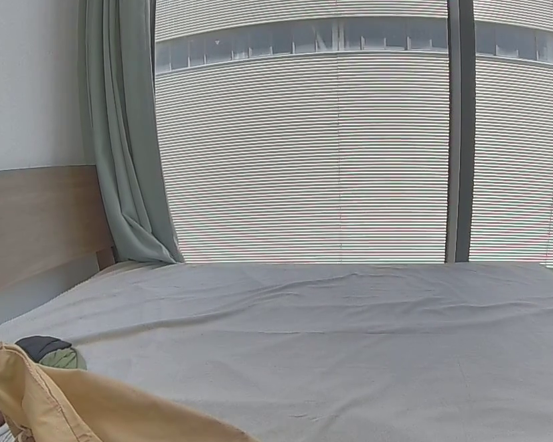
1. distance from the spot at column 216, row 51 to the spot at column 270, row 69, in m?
0.27 m
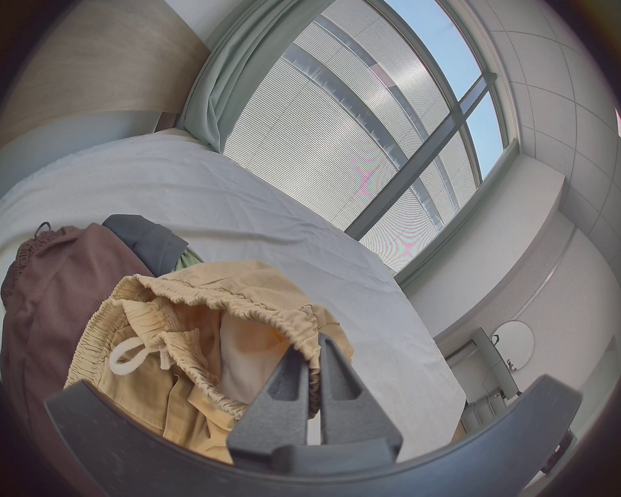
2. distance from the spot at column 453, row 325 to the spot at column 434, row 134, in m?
2.02 m
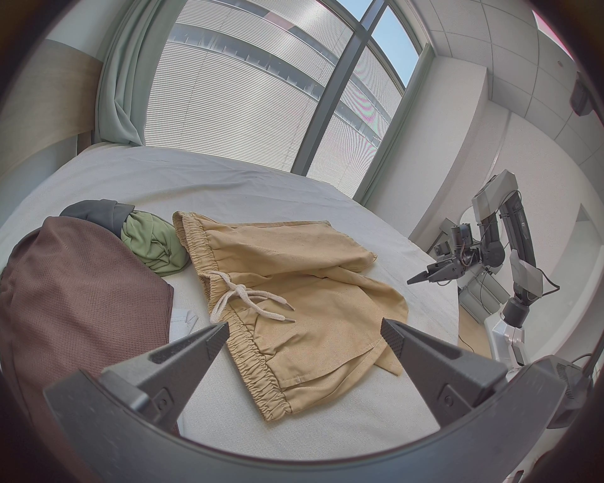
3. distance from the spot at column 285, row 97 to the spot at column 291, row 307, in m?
1.46 m
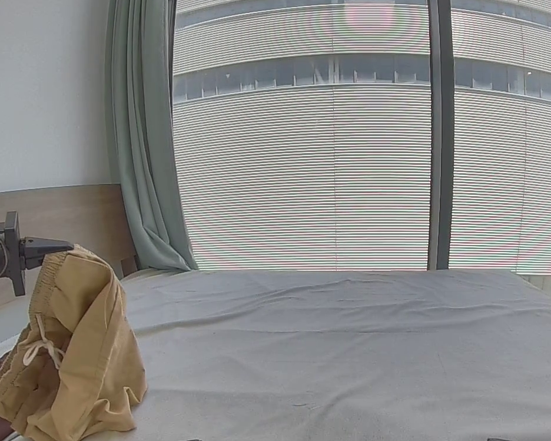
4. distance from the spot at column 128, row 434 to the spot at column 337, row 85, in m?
1.57 m
